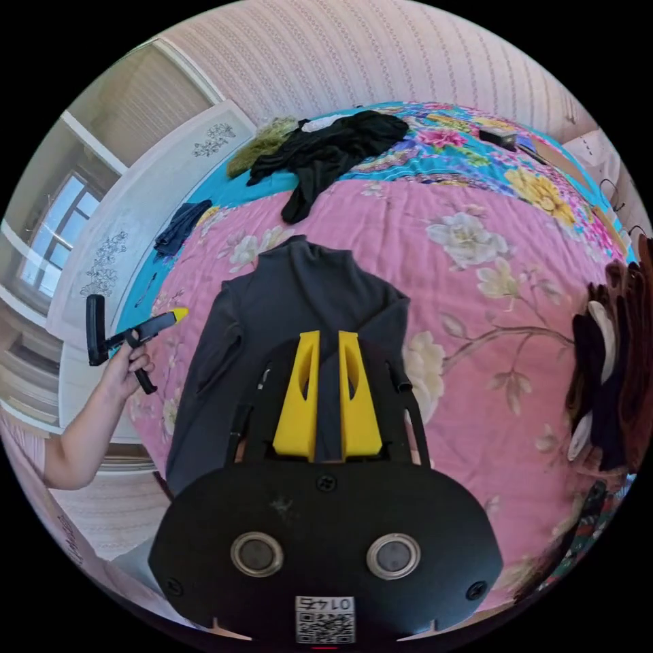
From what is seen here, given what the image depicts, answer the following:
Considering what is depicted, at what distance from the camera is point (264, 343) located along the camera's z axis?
0.301m

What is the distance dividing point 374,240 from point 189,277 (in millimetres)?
523

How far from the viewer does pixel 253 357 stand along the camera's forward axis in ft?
0.990

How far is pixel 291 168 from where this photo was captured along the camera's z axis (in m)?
0.472

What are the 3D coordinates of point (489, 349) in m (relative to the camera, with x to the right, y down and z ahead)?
(0.201, 0.020, 0.182)

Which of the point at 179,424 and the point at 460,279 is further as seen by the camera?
the point at 179,424

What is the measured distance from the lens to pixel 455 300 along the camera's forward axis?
213 mm

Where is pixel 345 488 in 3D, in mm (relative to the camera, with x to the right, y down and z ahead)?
(6, 43, 42)

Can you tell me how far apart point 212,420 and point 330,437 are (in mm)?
220

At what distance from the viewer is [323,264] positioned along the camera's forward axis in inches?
11.39

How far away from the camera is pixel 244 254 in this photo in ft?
1.295

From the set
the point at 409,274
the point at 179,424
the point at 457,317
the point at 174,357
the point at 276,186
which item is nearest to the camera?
the point at 457,317

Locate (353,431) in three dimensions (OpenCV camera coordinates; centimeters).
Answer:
(1.0, 3.6, 6.3)

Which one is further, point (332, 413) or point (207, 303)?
point (207, 303)

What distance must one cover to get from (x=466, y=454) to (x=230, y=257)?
57.3 cm

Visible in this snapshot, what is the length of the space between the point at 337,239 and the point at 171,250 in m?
0.796

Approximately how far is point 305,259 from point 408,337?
20.3 centimetres

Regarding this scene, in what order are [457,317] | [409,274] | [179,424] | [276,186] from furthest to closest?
[276,186], [179,424], [409,274], [457,317]

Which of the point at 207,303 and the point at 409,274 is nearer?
the point at 409,274

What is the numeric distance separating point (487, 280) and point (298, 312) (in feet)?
0.927

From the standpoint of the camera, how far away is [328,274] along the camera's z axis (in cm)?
28.5

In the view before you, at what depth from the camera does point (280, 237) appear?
1.204 feet

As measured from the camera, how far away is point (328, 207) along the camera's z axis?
0.348 metres
